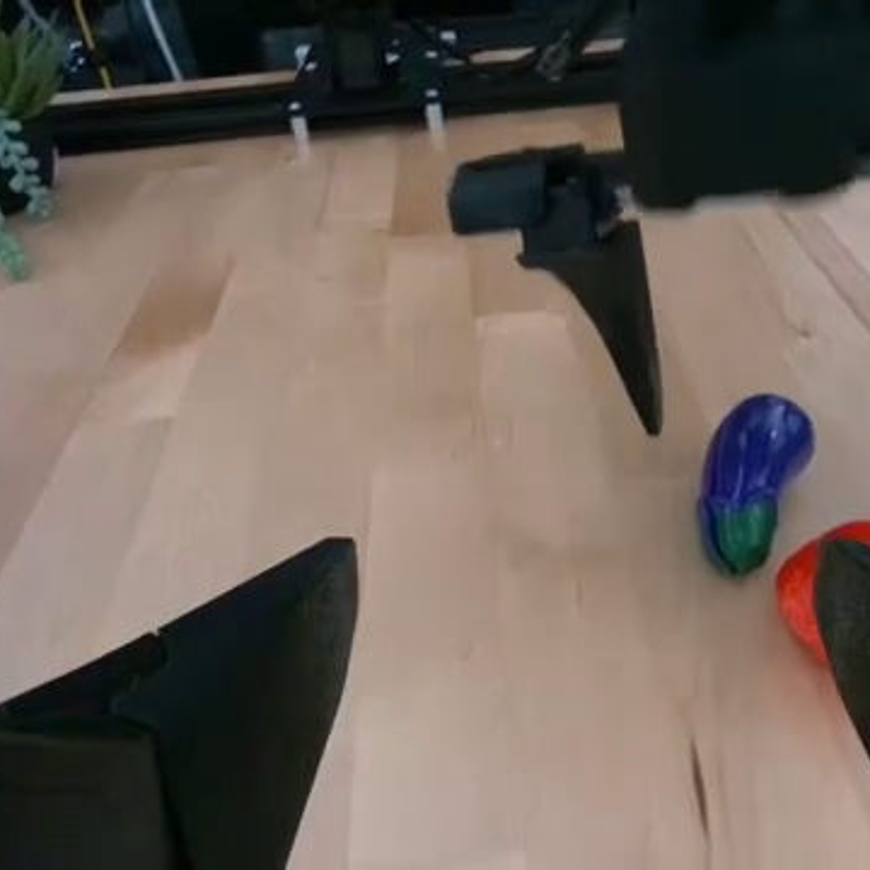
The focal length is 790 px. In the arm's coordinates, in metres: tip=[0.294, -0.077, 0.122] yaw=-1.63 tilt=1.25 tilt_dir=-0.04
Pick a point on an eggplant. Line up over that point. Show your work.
Eggplant: pixel (762, 438)
Going straight down, the gripper lands: below the image
Offset right in the image ≈ 0.074 m
Offset up in the image ≈ 0.148 m
Image right, in the arm's axes = (cos(yaw), sin(yaw)) = (cos(-1.63), sin(-1.63)) = (-0.059, -0.998)
Image up, in the arm's axes = (-sin(yaw), cos(yaw)) = (0.998, -0.059)
Move = offset right × image right + offset up × image up = 0.074 × (-0.059, -0.998) + 0.148 × (0.998, -0.059) = (0.143, -0.083) m
New position = tip + move = (0.294, -0.077) + (0.143, -0.083) = (0.437, -0.160) m
Length of the move = √(0.143² + (-0.083)²) = 0.165 m
Already lined up (within 0.02 m)? 0.165 ≥ 0.02, so no
